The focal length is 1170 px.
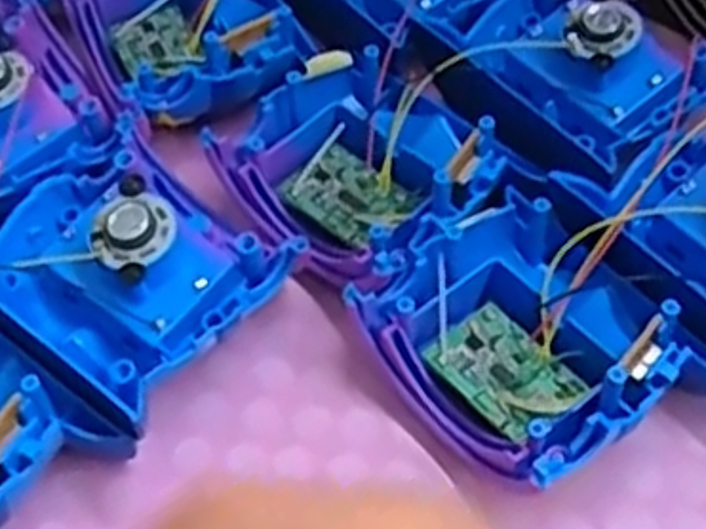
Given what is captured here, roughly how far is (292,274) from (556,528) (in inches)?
4.55

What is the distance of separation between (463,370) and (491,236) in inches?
1.84

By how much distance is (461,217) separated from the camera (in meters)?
0.368

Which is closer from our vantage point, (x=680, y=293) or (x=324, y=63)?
(x=680, y=293)

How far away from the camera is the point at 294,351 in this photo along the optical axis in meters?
0.371

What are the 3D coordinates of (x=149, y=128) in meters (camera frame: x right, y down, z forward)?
(-0.071, -0.048, 0.411)

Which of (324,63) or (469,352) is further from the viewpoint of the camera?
(324,63)

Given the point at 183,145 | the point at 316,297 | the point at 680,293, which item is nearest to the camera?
the point at 680,293

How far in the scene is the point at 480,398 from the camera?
341mm

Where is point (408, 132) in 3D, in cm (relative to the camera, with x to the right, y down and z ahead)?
(1.9, -4.6, 41.2)

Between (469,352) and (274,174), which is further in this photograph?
(274,174)

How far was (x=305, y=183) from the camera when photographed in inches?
15.54

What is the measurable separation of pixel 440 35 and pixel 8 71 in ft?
0.500

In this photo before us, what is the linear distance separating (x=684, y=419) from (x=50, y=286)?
20.2cm

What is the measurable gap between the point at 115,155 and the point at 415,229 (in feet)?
0.346

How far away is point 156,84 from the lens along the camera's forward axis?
0.408m

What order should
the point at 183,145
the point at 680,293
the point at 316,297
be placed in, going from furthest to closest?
the point at 183,145
the point at 316,297
the point at 680,293

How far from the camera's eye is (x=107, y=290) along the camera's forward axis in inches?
14.08

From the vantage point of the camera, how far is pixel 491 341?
0.354 m

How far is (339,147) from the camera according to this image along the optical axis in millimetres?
401

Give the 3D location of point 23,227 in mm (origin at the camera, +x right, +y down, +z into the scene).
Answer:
(-106, -12, 375)

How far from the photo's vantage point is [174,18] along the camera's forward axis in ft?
1.464

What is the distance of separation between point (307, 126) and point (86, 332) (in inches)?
4.07
